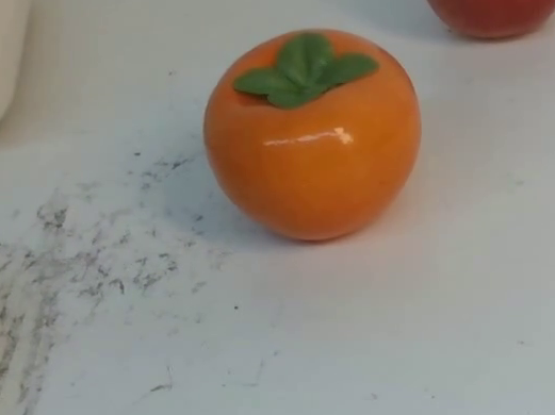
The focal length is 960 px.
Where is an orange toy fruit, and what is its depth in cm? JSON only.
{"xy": [314, 110], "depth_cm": 34.3}
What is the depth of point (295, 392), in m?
0.323
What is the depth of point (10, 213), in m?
0.430
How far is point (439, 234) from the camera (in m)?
0.377
